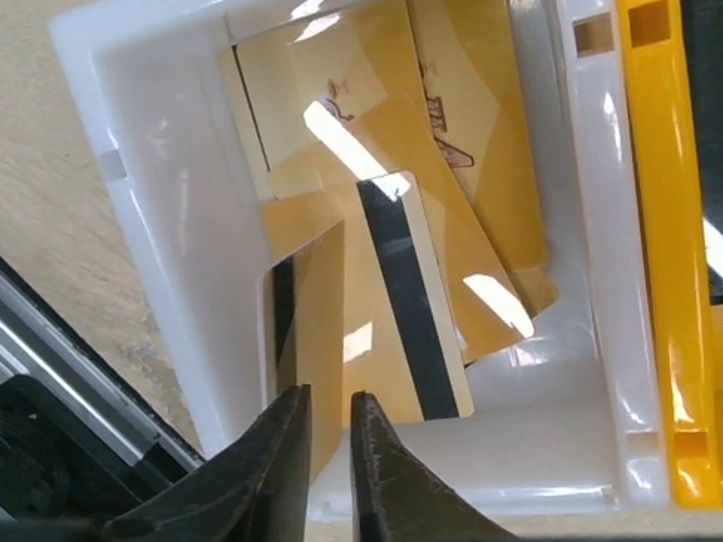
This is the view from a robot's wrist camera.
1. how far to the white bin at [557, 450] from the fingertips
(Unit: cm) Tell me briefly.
9.3 cm in a straight line.
